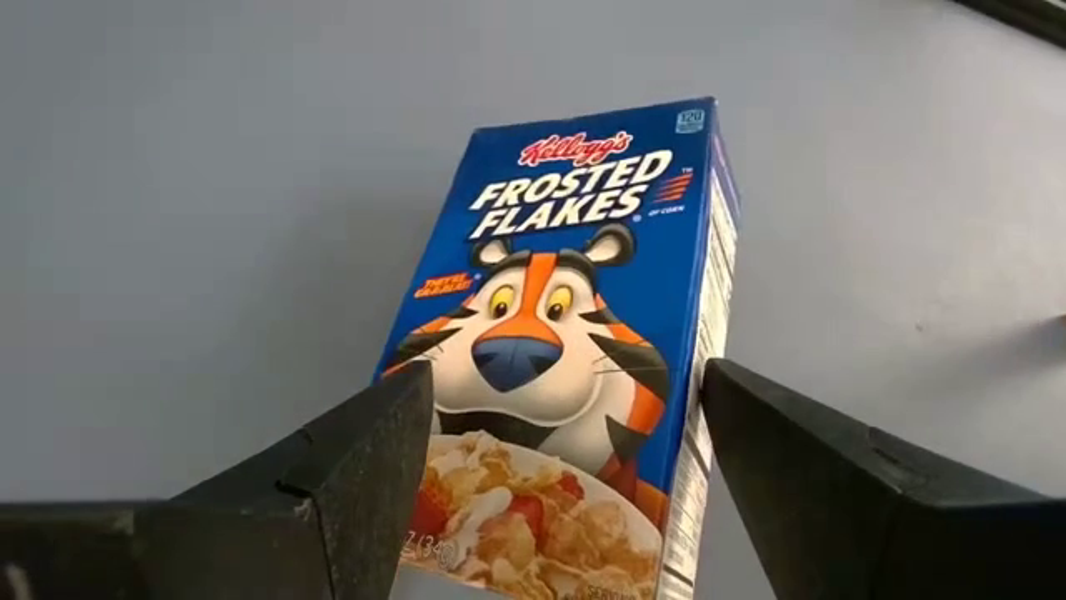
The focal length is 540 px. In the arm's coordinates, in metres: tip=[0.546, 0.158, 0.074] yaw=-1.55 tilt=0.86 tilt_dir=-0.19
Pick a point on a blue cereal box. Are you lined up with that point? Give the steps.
Blue cereal box: pixel (563, 315)
Going straight down, the gripper lands at: (580, 387)
Error right in the image: about -0.003 m
Error up in the image: about 0.014 m
Image right, in the arm's axes = (cos(yaw), sin(yaw)) = (cos(-1.55), sin(-1.55)) = (0.021, -1.000)
Image up, in the arm's axes = (-sin(yaw), cos(yaw)) = (1.000, 0.021)
Move = error right * image right + error up * image up = -0.003 * (0.021, -1.000) + 0.014 * (1.000, 0.021) = (0.014, 0.003) m
New position = tip + move = (0.546, 0.158) + (0.014, 0.003) = (0.560, 0.161) m
Length of the move = sqrt(0.014^2 + 0.003^2) = 0.014 m
Lined up (within 0.02 m)? 0.014 < 0.02, so yes
